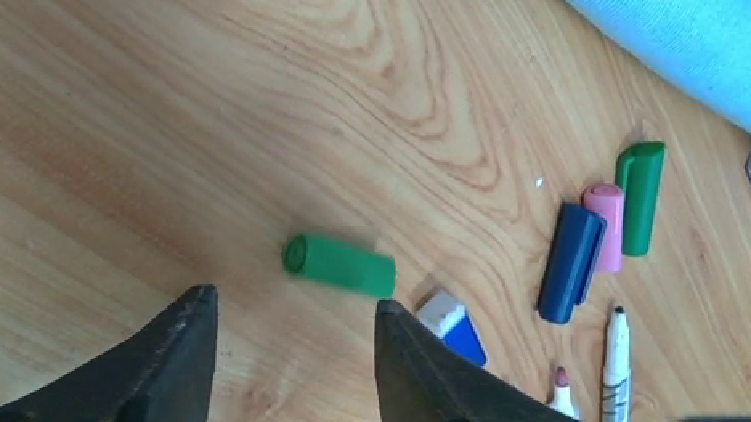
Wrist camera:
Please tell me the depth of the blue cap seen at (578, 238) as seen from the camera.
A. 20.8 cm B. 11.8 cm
A
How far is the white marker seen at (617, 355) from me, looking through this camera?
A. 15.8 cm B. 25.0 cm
B
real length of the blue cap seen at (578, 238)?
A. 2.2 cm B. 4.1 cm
B
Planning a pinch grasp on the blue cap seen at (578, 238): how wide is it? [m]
0.016 m
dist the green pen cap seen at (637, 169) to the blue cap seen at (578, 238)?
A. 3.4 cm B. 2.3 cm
A
